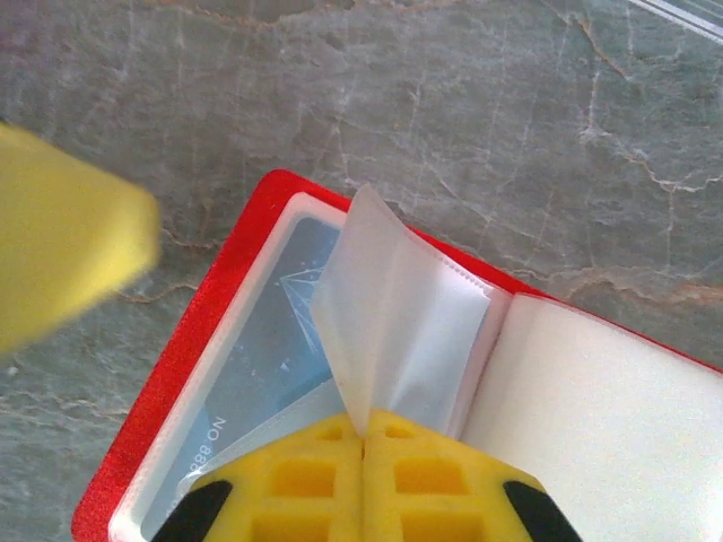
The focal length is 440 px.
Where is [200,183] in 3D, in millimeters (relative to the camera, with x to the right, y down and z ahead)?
(-52, -27, 139)

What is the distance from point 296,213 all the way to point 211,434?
0.061 metres

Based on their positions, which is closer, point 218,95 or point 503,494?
point 503,494

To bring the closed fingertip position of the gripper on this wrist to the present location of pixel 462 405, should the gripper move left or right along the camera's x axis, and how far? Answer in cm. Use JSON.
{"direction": "right", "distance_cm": 2.4}

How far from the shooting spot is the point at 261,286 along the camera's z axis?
11.7 centimetres

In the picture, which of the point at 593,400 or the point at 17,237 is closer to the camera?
the point at 17,237

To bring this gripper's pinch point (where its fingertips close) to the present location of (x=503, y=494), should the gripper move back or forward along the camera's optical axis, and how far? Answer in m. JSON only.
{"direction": "back", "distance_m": 0.033}

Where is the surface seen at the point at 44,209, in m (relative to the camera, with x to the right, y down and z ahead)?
(-0.048, -0.009, 0.065)

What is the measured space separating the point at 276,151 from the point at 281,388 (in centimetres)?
7.2

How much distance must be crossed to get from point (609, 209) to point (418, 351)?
0.068m

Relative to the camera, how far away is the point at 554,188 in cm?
12.5

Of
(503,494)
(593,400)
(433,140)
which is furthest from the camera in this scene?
(433,140)

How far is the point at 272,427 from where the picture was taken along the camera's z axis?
0.367 ft

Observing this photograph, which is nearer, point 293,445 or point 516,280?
point 293,445

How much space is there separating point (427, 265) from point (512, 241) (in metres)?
0.030

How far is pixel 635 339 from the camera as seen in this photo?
106mm

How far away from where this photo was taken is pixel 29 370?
137 millimetres

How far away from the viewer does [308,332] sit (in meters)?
0.114

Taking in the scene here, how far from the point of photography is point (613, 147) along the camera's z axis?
12.4cm

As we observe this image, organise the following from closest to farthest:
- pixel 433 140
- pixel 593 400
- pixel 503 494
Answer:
pixel 503 494, pixel 593 400, pixel 433 140

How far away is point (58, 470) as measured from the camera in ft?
0.428

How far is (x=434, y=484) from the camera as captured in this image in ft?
0.236

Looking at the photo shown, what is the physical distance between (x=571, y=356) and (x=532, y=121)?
6.8 cm

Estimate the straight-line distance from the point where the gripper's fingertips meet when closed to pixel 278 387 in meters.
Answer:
0.030

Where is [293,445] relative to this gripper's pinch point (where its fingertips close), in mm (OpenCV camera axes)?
(-13, -5, -19)

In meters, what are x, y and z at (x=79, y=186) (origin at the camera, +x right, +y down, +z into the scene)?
(-0.045, -0.013, 0.069)

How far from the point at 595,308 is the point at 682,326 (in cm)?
2.2
